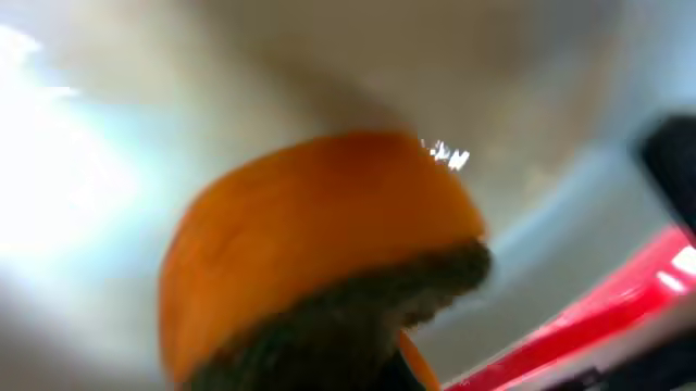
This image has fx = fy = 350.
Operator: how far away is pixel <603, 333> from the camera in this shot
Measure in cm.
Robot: 24.8 cm
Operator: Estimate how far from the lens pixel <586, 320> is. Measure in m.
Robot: 0.225 m
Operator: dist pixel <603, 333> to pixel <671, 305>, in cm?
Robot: 7.6 cm
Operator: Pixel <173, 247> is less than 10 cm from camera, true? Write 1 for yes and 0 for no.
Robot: 1
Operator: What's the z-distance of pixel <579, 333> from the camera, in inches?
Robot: 9.2 in
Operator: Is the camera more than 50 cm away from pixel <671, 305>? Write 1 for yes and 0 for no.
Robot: 0
